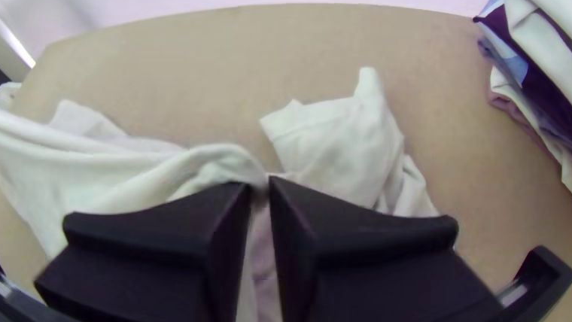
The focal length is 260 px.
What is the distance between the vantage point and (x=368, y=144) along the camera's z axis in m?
0.155

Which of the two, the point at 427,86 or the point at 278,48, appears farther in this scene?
the point at 278,48

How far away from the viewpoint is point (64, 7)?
1.156ft

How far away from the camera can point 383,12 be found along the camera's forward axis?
237 millimetres

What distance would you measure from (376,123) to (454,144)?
0.255ft

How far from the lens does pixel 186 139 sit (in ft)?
0.706

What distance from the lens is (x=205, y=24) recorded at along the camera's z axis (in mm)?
279

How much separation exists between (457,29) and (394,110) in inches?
5.72

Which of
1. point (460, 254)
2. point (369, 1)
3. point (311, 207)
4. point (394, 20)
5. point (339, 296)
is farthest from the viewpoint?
point (369, 1)

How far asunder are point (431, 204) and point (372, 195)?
48mm

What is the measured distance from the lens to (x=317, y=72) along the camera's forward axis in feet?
0.721

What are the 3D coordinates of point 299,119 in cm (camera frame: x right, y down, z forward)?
(1.0, -2.9, 17.7)

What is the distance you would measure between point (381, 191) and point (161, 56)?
28.1 centimetres

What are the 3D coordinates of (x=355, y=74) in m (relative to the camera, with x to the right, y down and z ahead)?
(0.062, -0.073, 0.212)

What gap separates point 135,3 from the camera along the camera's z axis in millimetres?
351

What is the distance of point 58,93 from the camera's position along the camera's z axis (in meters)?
0.297

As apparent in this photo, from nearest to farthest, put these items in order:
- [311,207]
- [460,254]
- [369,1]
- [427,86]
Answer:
1. [311,207]
2. [460,254]
3. [427,86]
4. [369,1]

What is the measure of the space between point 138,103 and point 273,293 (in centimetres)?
23.2

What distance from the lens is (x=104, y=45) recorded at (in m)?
0.319

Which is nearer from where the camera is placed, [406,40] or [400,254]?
[400,254]

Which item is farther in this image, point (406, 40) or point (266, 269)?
point (406, 40)

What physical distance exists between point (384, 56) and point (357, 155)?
118mm

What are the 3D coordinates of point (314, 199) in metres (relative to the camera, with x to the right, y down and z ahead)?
(0.008, 0.011, 0.074)
